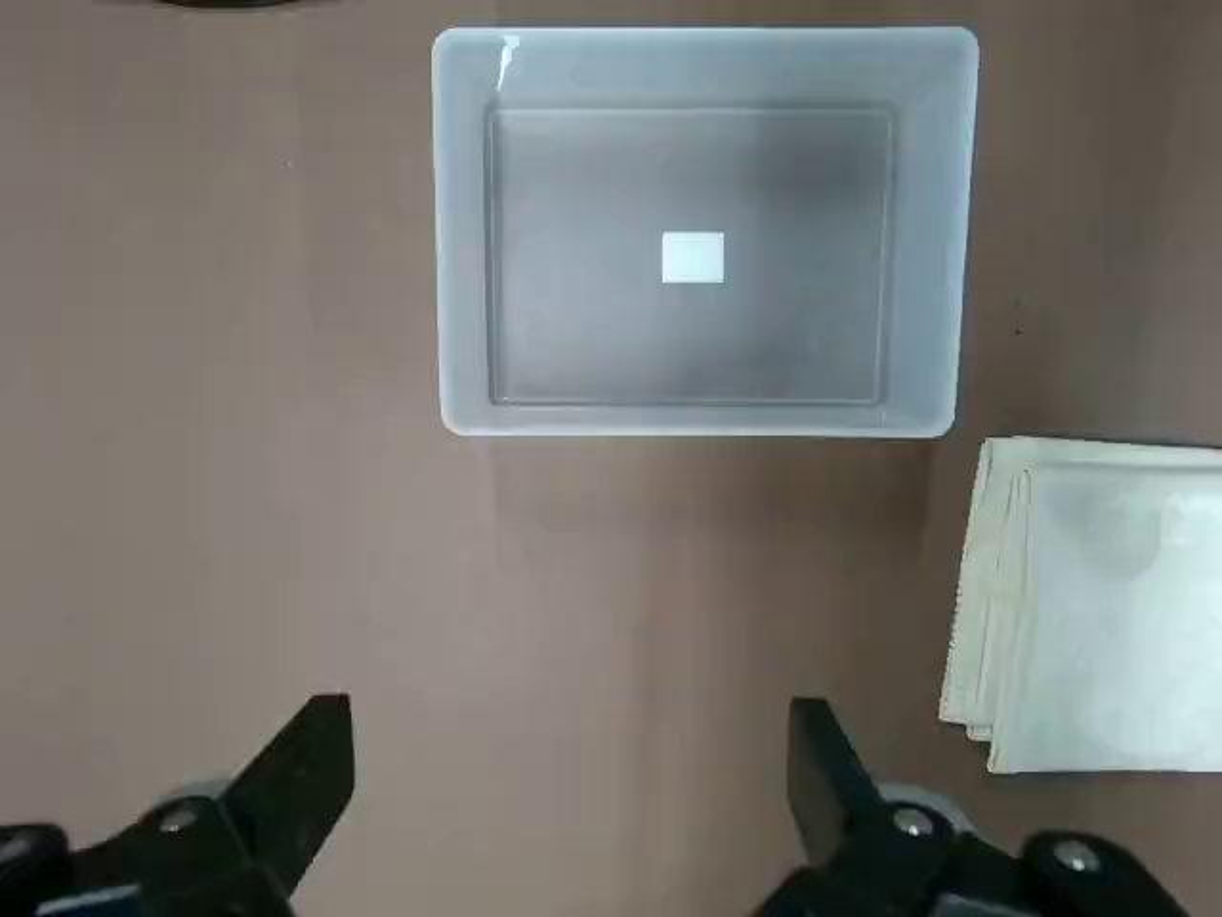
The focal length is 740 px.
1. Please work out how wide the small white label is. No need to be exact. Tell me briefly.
Something like 2 inches.
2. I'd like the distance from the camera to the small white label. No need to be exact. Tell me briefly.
The camera is 22 inches from the small white label.
